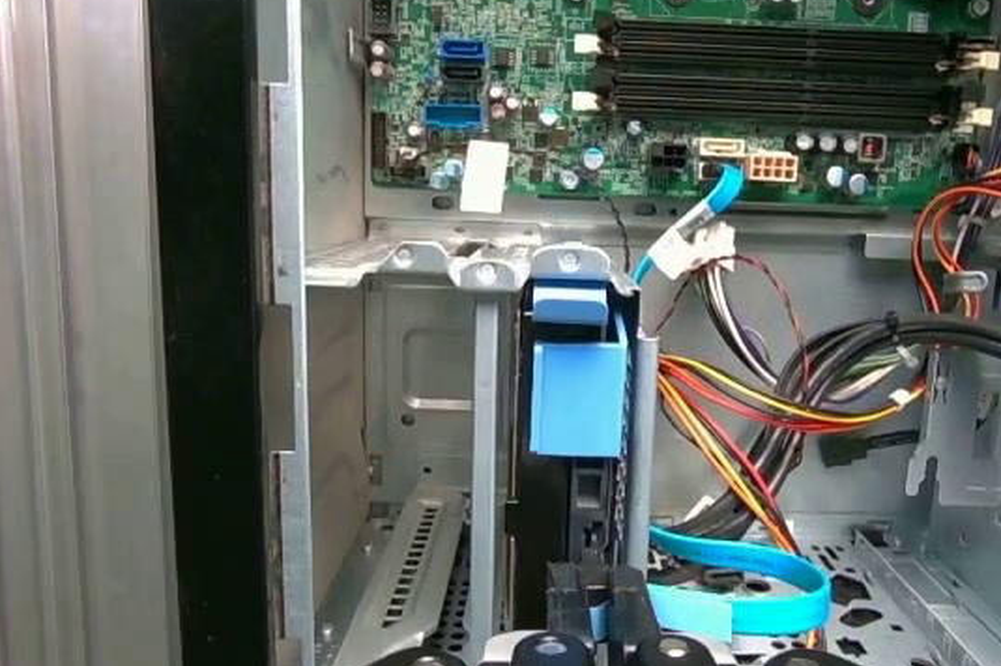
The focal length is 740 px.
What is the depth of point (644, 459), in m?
0.18
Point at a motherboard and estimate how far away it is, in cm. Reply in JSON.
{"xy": [640, 21], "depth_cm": 28.3}
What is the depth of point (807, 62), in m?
0.29
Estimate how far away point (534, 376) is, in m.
0.17
